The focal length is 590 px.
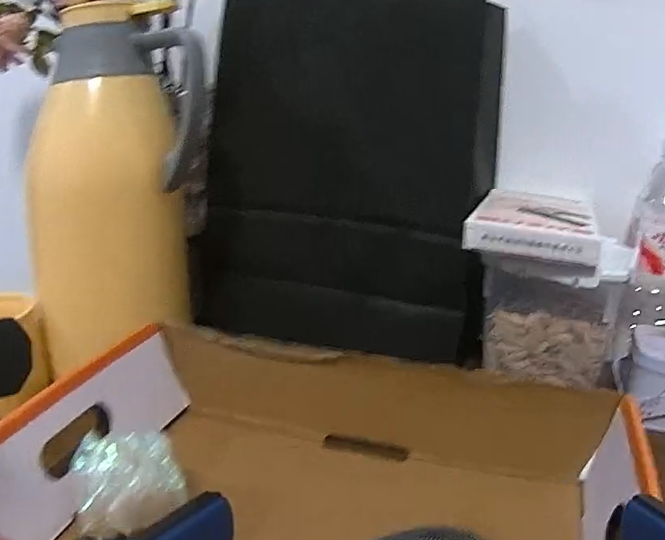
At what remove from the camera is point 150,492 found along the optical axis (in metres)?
0.286

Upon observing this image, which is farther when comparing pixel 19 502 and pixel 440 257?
pixel 440 257

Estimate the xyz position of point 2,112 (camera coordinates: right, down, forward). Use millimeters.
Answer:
(-530, -264, 827)

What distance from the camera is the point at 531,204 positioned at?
49.4 centimetres

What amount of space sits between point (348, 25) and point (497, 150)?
0.181m

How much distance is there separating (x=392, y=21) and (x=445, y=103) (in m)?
0.084

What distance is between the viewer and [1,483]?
273 mm

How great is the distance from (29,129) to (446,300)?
2.258 ft

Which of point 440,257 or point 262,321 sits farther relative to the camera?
point 262,321

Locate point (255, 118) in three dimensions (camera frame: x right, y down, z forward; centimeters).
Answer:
(-7.3, -13.9, 53.4)

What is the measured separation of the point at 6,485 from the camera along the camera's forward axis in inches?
10.88

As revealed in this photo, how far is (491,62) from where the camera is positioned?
45.5cm

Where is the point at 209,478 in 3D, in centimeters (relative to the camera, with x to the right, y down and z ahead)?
(-8.2, 13.1, 36.5)

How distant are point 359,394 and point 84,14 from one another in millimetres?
365

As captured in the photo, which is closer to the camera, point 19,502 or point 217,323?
point 19,502

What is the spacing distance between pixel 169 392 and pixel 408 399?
0.177m

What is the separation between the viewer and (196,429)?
0.418 m

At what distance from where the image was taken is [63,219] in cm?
43.8

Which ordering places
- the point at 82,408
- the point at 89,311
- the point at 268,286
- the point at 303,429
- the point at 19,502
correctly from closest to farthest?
the point at 19,502 < the point at 82,408 < the point at 303,429 < the point at 89,311 < the point at 268,286

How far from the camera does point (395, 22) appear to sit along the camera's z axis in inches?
17.97

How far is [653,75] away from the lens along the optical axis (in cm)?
47.6

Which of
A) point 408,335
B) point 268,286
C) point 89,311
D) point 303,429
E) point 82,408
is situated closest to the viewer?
point 82,408

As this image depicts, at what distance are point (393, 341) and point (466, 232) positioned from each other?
0.133 meters
